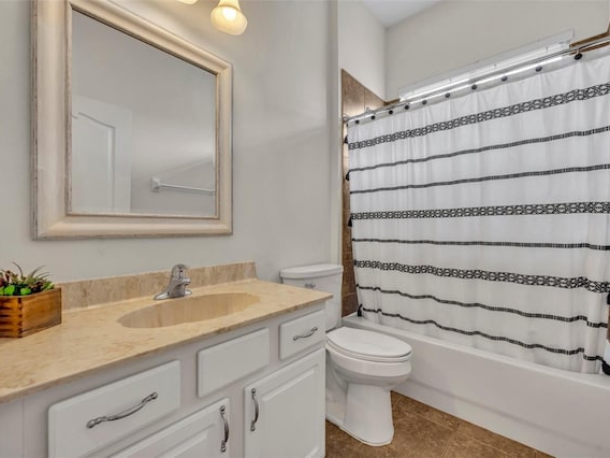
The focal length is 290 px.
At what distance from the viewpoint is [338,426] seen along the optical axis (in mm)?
1623

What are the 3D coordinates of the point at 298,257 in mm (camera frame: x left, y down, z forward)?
(43, 185, 1916)

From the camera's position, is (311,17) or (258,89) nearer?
(258,89)

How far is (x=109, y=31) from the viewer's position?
1.15 m

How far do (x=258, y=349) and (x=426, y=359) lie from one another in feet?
4.15

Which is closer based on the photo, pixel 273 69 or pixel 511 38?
pixel 273 69

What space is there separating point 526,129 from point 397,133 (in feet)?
2.36

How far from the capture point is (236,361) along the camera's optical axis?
3.04ft

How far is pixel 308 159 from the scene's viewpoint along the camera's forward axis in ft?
6.61

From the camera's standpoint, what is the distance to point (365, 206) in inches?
84.5

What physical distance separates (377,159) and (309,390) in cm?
153

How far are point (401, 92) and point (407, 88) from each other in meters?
0.06

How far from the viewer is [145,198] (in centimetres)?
127

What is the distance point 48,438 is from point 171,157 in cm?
106

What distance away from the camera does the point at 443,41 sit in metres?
2.41

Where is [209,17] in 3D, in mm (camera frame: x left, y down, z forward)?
(460, -1024, 1442)

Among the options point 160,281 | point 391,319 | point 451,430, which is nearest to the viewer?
point 160,281

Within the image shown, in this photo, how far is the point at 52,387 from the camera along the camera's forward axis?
598 millimetres

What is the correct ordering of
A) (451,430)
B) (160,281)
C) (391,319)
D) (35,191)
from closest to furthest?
1. (35,191)
2. (160,281)
3. (451,430)
4. (391,319)

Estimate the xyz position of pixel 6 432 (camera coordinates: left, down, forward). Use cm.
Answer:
(55, 38, 56)

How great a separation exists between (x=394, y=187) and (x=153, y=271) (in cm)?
153

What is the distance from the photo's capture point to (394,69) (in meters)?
2.69

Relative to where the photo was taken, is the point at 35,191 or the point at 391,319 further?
the point at 391,319
